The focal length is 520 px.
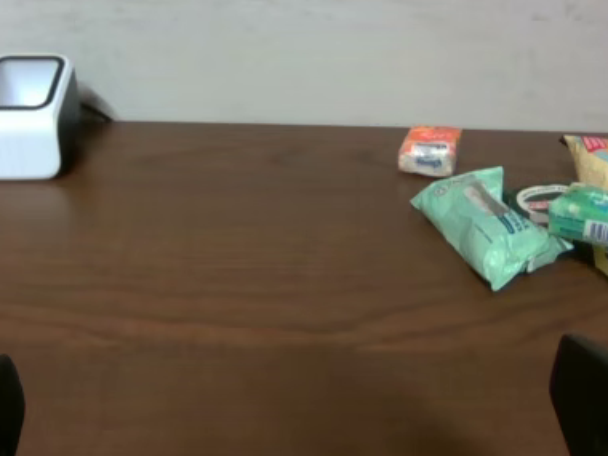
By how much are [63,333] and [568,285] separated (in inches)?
13.77

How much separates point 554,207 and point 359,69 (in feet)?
0.93

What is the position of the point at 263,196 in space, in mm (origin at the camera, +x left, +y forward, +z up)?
(38, 473, 29)

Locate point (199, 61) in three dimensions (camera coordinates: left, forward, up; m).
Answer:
(0.117, 0.566, 0.186)

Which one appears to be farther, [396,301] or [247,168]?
[247,168]

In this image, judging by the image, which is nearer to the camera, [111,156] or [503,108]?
[111,156]

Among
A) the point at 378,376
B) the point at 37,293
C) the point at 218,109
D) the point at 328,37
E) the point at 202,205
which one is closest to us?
the point at 378,376

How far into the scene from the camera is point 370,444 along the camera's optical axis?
27.3 centimetres

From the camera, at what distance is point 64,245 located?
0.40 metres

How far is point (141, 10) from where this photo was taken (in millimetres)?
532

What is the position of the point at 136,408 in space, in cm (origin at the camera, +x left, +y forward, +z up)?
(9.1, 28.1, -9.8)

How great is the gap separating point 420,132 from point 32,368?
1.356 ft

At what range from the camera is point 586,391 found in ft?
0.28

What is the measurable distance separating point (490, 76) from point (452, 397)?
414 millimetres

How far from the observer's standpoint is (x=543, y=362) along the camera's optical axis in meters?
0.33

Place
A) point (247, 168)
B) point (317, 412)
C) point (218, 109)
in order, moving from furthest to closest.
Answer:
point (218, 109) > point (247, 168) > point (317, 412)

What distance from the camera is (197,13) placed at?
537 millimetres

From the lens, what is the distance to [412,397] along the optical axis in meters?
0.30

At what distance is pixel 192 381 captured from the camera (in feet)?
0.98

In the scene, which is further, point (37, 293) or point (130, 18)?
point (130, 18)

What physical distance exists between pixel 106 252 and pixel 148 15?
285 millimetres

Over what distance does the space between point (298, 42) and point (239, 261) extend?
287mm

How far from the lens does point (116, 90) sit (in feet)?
1.90
